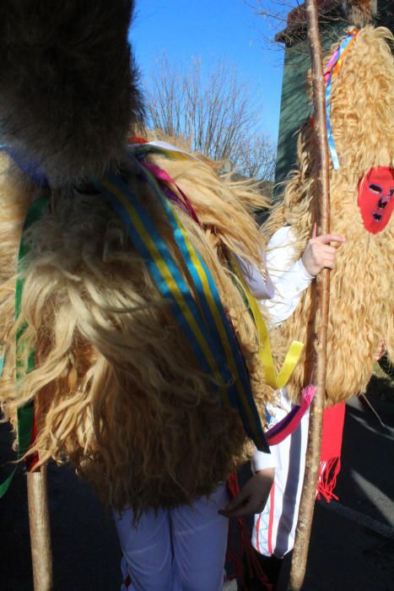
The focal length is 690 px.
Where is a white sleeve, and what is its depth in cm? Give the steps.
Pixel: (284, 277)
Opposite edges: (280, 323), (285, 226)
Apparent size = sqrt((285 - 280)**2 + (323 - 226)**2) = 97 px
Real size ~ 25.2 cm
Distance = focal length * real size / apparent size = 690 * 25.2 / 97 = 179.3 cm
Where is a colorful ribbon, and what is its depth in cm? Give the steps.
Pixel: (185, 302)
Opposite edges: (119, 178), (266, 449)
Apparent size = sqrt((266 - 119)**2 + (449 - 178)**2) = 308 px
Real size ~ 60.3 cm
Distance = focal length * real size / apparent size = 690 * 60.3 / 308 = 135.1 cm
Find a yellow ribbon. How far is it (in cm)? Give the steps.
Pixel: (267, 345)
Opposite edges: (233, 259), (285, 384)
Apparent size = sqrt((285 - 233)**2 + (384 - 259)**2) = 135 px
Real size ~ 31.6 cm
Distance = focal length * real size / apparent size = 690 * 31.6 / 135 = 161.5 cm
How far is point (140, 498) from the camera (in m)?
1.479
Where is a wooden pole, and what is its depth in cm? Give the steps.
Pixel: (40, 530)
Opposite edges: (36, 472), (43, 590)
Apparent size = sqrt((43 - 36)**2 + (590 - 472)**2) = 118 px
Real size ~ 29.1 cm
Distance = focal length * real size / apparent size = 690 * 29.1 / 118 = 170.2 cm
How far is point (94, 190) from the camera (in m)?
1.335
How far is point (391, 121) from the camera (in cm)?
177.7
